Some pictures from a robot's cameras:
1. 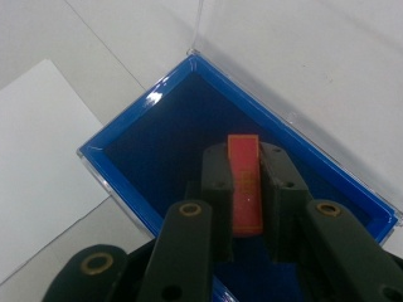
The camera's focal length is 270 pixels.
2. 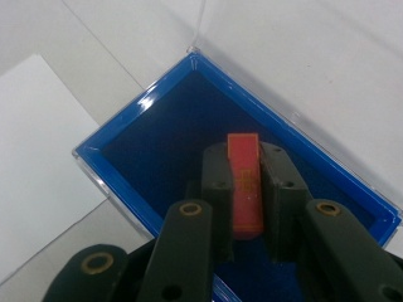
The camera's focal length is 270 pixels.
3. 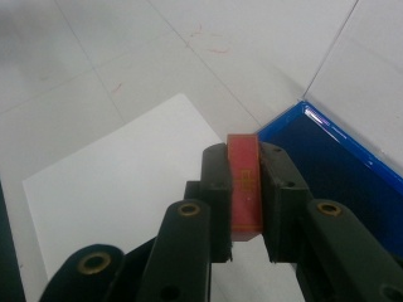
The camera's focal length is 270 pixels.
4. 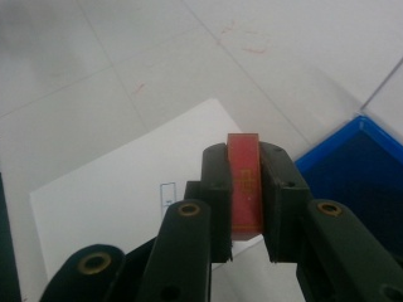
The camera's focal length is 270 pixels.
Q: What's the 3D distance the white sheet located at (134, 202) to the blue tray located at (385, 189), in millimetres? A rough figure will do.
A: That's roughly 151 millimetres.
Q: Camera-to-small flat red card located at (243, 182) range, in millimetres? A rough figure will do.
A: Estimated at 91 millimetres.
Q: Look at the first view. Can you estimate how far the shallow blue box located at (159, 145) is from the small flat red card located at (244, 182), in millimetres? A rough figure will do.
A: About 63 millimetres, straight-line.
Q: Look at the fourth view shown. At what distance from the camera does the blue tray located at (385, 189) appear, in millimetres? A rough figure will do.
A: Around 146 millimetres.
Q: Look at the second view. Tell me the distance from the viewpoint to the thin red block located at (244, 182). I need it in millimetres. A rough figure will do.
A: The thin red block located at (244, 182) sits about 91 millimetres away.
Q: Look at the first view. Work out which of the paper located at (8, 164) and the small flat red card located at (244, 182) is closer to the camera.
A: Closer: the small flat red card
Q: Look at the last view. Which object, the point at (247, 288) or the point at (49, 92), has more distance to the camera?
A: The point at (49, 92).
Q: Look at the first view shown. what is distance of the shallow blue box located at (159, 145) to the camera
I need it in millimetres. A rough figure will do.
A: That's 141 millimetres.
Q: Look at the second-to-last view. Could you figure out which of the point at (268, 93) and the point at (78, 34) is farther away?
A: My answer is the point at (78, 34).
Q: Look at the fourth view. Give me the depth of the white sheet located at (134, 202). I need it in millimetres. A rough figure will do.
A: It's roughly 181 millimetres from the lens.
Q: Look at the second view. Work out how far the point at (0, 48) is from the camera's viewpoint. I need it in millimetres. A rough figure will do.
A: 183 millimetres or so.
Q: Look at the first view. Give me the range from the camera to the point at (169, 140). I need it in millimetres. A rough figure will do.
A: About 141 millimetres from the camera.
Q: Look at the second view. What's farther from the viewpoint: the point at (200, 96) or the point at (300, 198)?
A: My answer is the point at (200, 96).
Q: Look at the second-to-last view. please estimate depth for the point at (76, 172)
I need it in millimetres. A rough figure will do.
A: 221 millimetres, roughly.
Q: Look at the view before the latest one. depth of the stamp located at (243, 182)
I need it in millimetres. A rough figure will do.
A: The camera is 91 millimetres from the stamp located at (243, 182).
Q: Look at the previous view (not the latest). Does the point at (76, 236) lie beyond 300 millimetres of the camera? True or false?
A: false
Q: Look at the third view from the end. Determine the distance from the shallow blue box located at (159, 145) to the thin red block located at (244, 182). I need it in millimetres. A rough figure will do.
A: Roughly 58 millimetres.
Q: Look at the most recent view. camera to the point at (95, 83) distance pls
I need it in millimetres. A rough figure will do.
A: Roughly 238 millimetres.
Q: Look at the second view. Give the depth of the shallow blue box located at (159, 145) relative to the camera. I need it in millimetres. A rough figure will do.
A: Looks like 136 millimetres.
